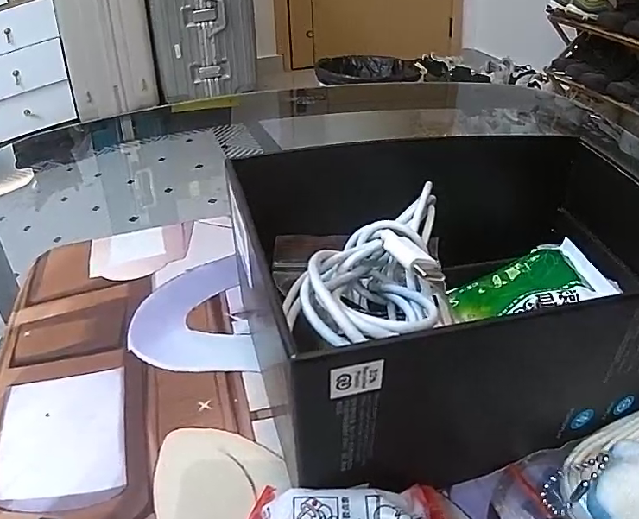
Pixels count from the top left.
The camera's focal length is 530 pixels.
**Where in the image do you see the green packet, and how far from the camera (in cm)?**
(x=521, y=292), 21.1 centimetres

